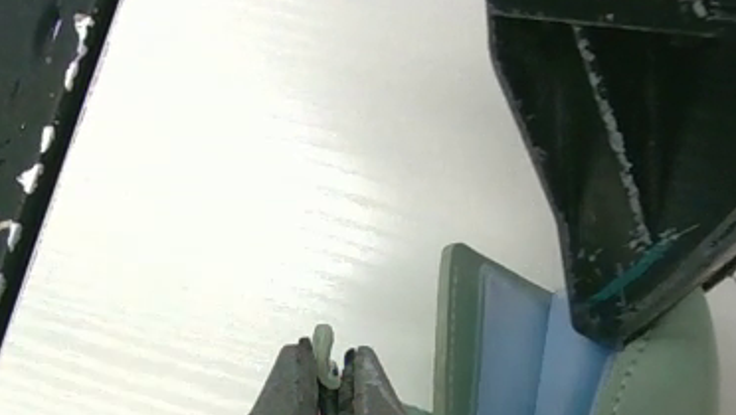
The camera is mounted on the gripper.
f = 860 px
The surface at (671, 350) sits 18 cm from the camera.
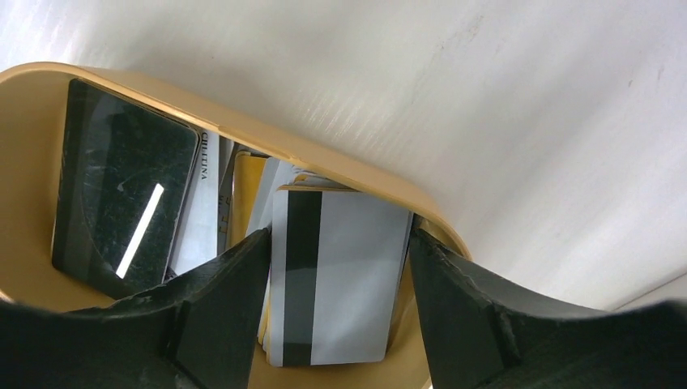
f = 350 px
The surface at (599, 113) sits 15 cm from the camera.
